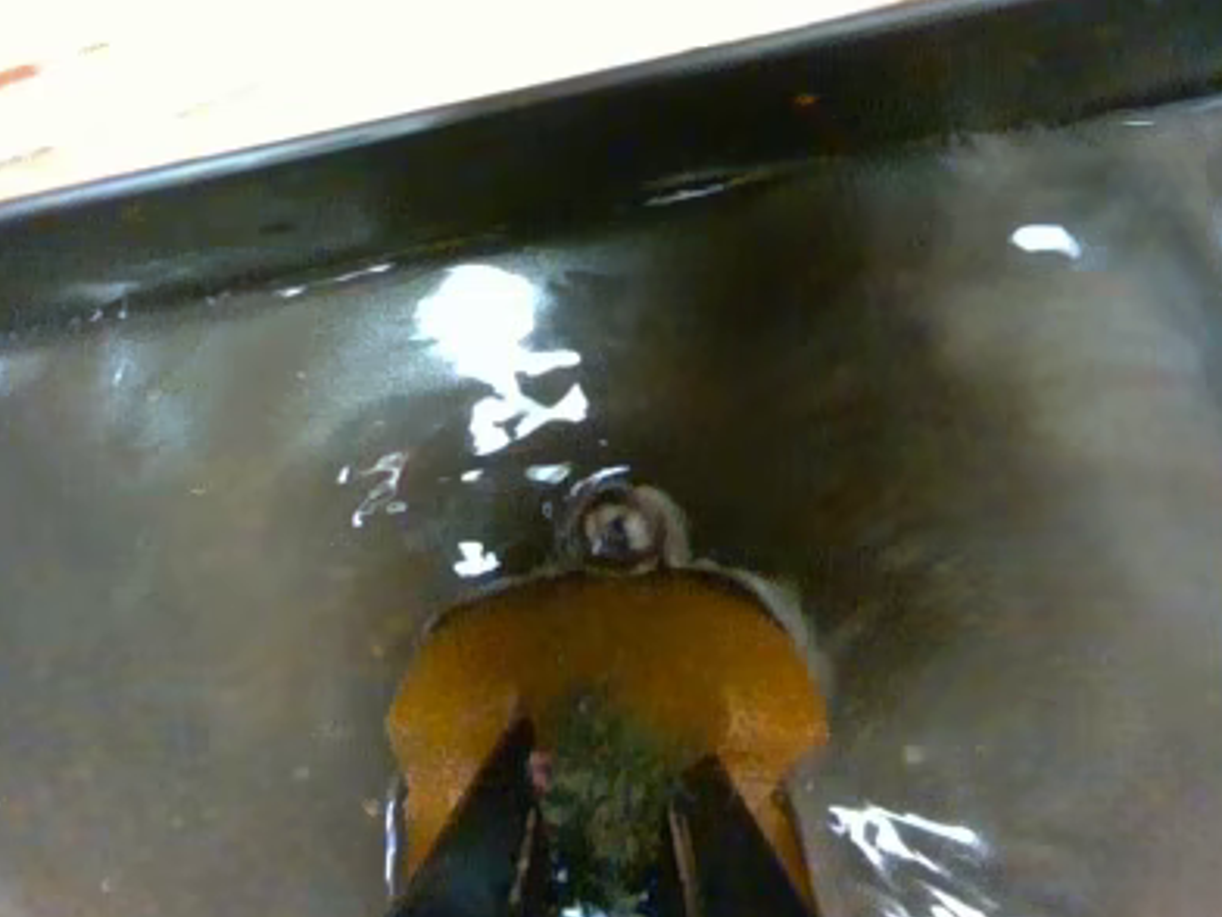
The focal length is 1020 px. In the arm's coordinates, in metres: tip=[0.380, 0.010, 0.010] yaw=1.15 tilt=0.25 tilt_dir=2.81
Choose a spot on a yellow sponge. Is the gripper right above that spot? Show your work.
Yellow sponge: pixel (603, 672)
Going straight down, the gripper lands at: (596, 776)
Error right in the image ≈ 0.001 m
Error up in the image ≈ 0.012 m
Image right, in the arm's axes = (cos(yaw), sin(yaw)) = (cos(1.15), sin(1.15)) = (0.408, 0.913)
Image up, in the arm's axes = (-sin(yaw), cos(yaw)) = (-0.913, 0.408)
Move = error right × image right + error up × image up = 0.001 × (0.408, 0.913) + 0.012 × (-0.913, 0.408) = (-0.011, 0.006) m
New position = tip + move = (0.380, 0.010) + (-0.011, 0.006) = (0.369, 0.016) m
Length of the move = √((-0.011)² + 0.006²) = 0.013 m
Lined up (within 0.02 m)? 0.013 < 0.02, so yes
